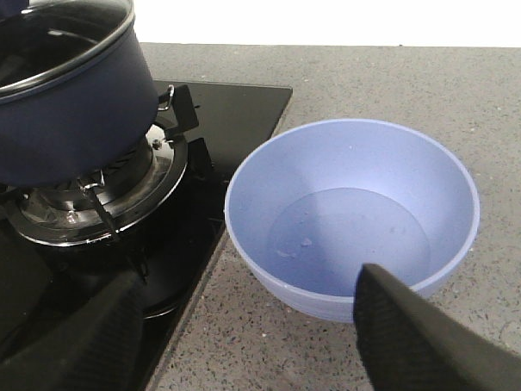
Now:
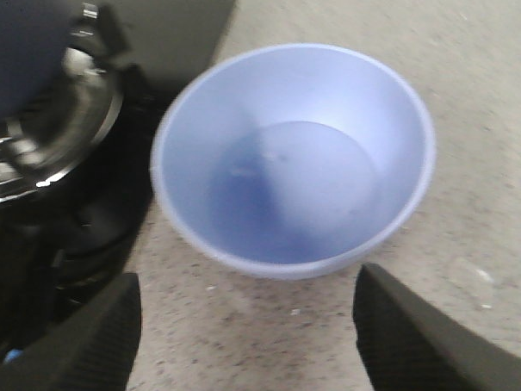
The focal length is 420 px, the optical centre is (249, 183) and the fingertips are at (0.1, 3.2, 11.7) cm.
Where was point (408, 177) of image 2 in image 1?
[456, 237]
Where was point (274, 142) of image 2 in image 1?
[327, 205]
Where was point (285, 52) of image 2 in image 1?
[338, 125]
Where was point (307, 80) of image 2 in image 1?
[357, 150]
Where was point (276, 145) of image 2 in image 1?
[329, 208]
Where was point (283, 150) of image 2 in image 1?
[335, 212]
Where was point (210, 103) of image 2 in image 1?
[271, 165]
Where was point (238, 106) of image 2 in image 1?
[295, 170]
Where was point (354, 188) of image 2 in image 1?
[402, 246]
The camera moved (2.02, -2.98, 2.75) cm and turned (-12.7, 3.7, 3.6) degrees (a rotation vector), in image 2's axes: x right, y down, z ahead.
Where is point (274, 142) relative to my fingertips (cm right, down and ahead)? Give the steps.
Match in image 1: (327, 205)
Lens distortion: small
Without the rotation = (327, 205) rotated by (12.7, -3.7, -3.6) degrees = (298, 107)
Shift in y = 107 - 142 = -35 px
Pixels from centre = 107 - 183 = -76 px
Depth = (focal length * move down - pixels from centre * move ahead) / shift = (420 * (-2.98) - (-76) * 2.75) / (-35) = (-1251.6 - (-209)) / (-35) = -1042.6 / (-35) = 29.8 cm
Right of the camera = (x - centre x) * depth / focal length = (274 - 249) * 29.8 / 420 = 1.8 cm
Down from the camera = (y - centre y) * depth / focal length = (142 - 183) * 29.8 / 420 = -2.9 cm
From the fingertips = (right, down, depth) - fingertips = (1.8, -2.9, 29.8) - (0.1, 3.2, 11.7) = (1.7, -6.1, 18.1) cm
Between the fingers? no
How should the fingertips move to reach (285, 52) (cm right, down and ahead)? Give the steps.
Match in image 1: (338, 125)
Lens distortion: small
Without the rotation = (338, 125) rotated by (12.7, -3.7, -3.6) degrees = (307, 22)
Shift in y = 22 - 52 = -30 px
Pixels from centre = 22 - 183 = -161 px
Depth = (focal length * move down - pixels from centre * move ahead) / shift = (420 * (-2.98) - (-161) * 2.75) / (-30) = (-1251.6 - (-442.75)) / (-30) = -808.85 / (-30) = 27.0 cm
Right of the camera = (x - centre x) * depth / focal length = (285 - 249) * 27.0 / 420 = 2.3 cm
Down from the camera = (y - centre y) * depth / focal length = (52 - 183) * 27.0 / 420 = -8.4 cm
From the fingertips = (right, down, depth) - fingertips = (2.3, -8.4, 27.0) - (0.1, 3.2, 11.7) = (2.2, -11.6, 15.3) cm
Between the fingers? no
